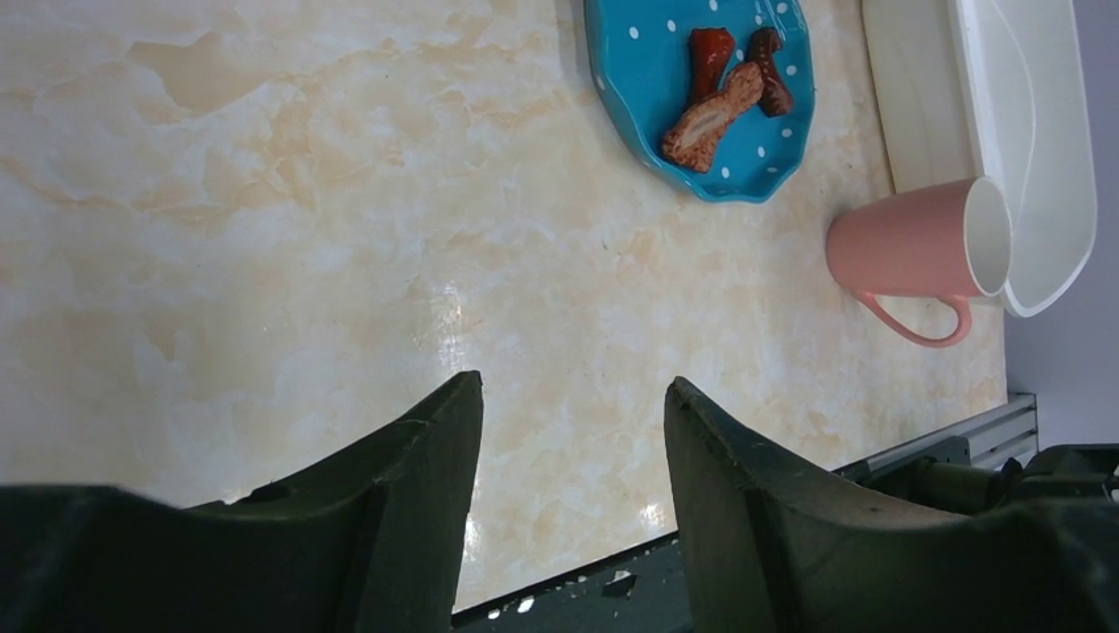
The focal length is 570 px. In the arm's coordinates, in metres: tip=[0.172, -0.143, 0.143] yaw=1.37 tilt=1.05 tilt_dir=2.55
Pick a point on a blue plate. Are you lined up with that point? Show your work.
Blue plate: pixel (639, 29)
Spot straight below the gripper: (403, 373)
Error right in the picture: about 0.130 m
Error up in the picture: about 0.200 m
Picture right, in the arm's axes = (cos(yaw), sin(yaw)) = (cos(1.37), sin(1.37)) = (0.199, 0.980)
Picture up, in the arm's axes = (-sin(yaw), cos(yaw)) = (-0.980, 0.199)
Move = error right * picture right + error up * picture up = 0.130 * (0.199, 0.980) + 0.200 * (-0.980, 0.199) = (-0.170, 0.167) m
Goal = tip + move = (0.172, -0.143) + (-0.170, 0.167) = (0.002, 0.024) m
Length of the move = sqrt((-0.170)^2 + 0.167^2) = 0.238 m
Lined up (within 0.02 m)? 0.238 >= 0.02, so no
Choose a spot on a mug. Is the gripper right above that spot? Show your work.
Mug: pixel (919, 244)
Spot straight below the gripper: (403, 373)
Error right in the picture: about 0.325 m
Error up in the picture: about 0.083 m
Picture right, in the arm's axes = (cos(yaw), sin(yaw)) = (cos(1.37), sin(1.37)) = (0.199, 0.980)
Picture up, in the arm's axes = (-sin(yaw), cos(yaw)) = (-0.980, 0.199)
Move = error right * picture right + error up * picture up = 0.325 * (0.199, 0.980) + 0.083 * (-0.980, 0.199) = (-0.017, 0.335) m
Goal = tip + move = (0.172, -0.143) + (-0.017, 0.335) = (0.155, 0.192) m
Length of the move = sqrt((-0.017)^2 + 0.335^2) = 0.335 m
Lined up (within 0.02 m)? 0.335 >= 0.02, so no
